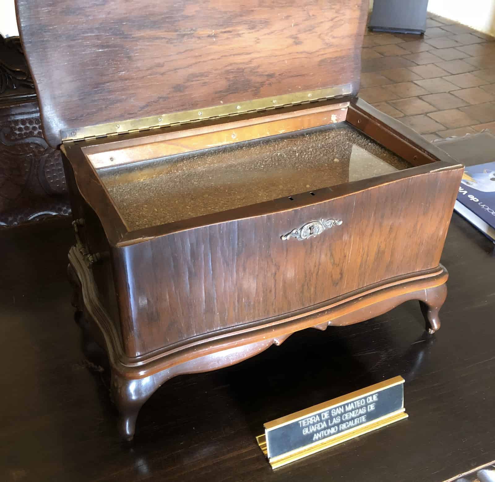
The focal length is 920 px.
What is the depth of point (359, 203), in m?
1.107
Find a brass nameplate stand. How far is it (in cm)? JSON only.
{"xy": [332, 422], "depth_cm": 114.5}
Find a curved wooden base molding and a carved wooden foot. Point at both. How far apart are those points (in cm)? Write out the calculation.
Curved wooden base molding: pixel (240, 336), depth ≈ 112.5 cm
Carved wooden foot: pixel (132, 399), depth ≈ 110.5 cm
Difference across the image ≈ 14.9 cm
Depth difference = 112.5 - 110.5 = 2.0 cm
Distance = √(difference across the image² + depth difference²) = √(14.9² + 2.0²) = 15.0 cm
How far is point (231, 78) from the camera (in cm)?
126.8
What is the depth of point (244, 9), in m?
1.237
